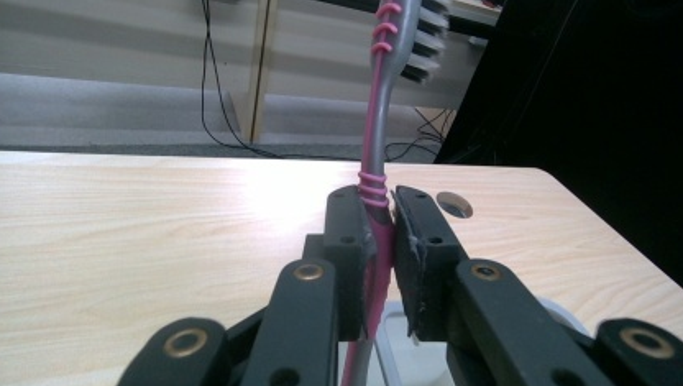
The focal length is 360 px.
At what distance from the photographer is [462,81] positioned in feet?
5.83

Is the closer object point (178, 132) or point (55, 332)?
point (55, 332)

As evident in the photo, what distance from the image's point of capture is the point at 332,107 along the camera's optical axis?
1.87m

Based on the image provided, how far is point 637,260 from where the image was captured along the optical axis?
456 millimetres

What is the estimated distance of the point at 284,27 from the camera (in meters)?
1.30

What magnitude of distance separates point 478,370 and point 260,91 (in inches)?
58.44

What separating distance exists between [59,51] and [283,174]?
1.16 m

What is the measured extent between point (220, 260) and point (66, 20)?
1.20m

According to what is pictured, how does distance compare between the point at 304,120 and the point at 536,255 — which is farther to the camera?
the point at 304,120

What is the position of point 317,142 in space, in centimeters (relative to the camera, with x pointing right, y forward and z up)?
(-11.7, 176.5, 25.1)

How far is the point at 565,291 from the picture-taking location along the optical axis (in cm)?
37.4

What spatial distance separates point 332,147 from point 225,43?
2.271ft

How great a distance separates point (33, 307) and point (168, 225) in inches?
4.06

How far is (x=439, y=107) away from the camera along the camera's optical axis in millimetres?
1847

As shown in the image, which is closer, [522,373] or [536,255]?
[522,373]

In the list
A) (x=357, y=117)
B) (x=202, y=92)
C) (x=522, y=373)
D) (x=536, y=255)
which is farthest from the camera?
(x=357, y=117)

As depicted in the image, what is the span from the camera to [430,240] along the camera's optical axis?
0.08 meters

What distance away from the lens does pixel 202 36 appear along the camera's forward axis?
1.22 metres

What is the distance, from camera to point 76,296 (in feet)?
0.79

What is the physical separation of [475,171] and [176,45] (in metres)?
1.12

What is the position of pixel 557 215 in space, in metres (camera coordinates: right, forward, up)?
(0.300, 0.491, -0.032)

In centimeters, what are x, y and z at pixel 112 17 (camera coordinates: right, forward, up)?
(-70.6, 109.5, 54.2)

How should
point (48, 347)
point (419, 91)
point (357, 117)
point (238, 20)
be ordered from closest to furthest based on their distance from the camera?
point (48, 347) → point (238, 20) → point (419, 91) → point (357, 117)
